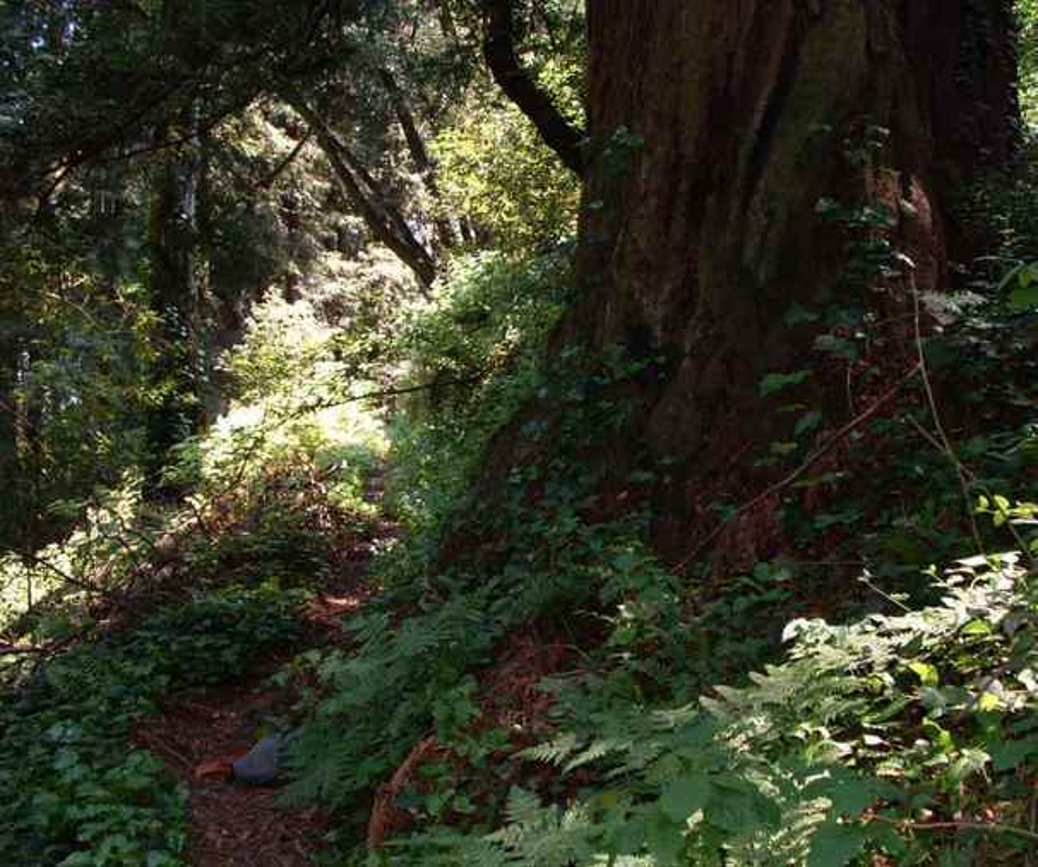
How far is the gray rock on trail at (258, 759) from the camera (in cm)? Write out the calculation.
Edges: (233, 779), (285, 737)
Physical size ≈ 34.9 cm
Apparent size = sqrt((285 - 233)^2 + (779 - 737)^2) = 67 px
Focal length ≈ 940 px
Depth = focal length * physical size / apparent size = 940 * 34.9 / 67 = 489.6 cm
